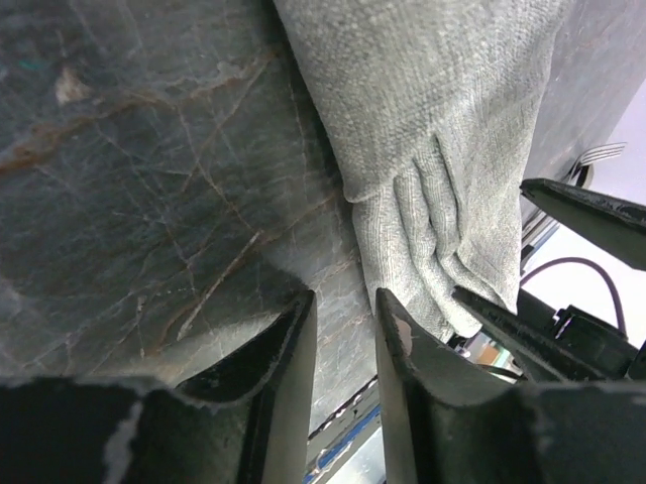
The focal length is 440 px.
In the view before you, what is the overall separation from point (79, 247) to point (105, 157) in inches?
0.67

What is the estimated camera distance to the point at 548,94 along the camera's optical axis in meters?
0.234

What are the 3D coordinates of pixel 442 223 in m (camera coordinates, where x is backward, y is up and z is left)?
(-0.153, 0.007, -0.043)

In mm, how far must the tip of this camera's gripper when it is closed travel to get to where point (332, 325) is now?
39

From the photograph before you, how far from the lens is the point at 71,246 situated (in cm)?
7.5

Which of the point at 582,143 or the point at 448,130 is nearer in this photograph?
the point at 448,130

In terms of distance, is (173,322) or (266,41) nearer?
(266,41)

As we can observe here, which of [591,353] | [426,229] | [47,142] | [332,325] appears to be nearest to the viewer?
[47,142]

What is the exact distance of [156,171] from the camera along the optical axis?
80 mm

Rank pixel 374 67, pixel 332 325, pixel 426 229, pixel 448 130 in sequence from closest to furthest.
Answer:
pixel 374 67 < pixel 448 130 < pixel 426 229 < pixel 332 325

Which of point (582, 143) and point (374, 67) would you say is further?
point (582, 143)

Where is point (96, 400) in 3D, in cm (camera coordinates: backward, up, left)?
(-3.4, -1.2, 1.7)

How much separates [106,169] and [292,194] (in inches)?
1.92

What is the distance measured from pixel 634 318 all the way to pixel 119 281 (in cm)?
76.3

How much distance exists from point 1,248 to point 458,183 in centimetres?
12.2

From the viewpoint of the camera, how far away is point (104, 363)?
9.7 centimetres

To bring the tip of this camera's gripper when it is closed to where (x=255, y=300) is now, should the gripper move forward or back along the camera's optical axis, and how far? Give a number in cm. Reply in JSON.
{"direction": "back", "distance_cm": 2.1}

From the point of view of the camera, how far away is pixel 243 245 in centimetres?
11.0

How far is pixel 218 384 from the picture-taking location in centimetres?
7.4

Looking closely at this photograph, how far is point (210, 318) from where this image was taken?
0.117 metres

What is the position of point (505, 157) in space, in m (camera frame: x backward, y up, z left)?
(-0.160, 0.032, -0.069)

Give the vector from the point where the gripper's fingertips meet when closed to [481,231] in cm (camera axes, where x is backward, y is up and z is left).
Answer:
(-3.8, 2.4, -6.2)

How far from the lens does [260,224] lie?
11.0cm

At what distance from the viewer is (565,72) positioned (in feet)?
0.776

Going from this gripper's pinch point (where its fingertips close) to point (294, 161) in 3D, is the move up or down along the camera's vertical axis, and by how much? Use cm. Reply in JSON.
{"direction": "up", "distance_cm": 3.8}

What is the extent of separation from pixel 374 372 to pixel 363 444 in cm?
13.1
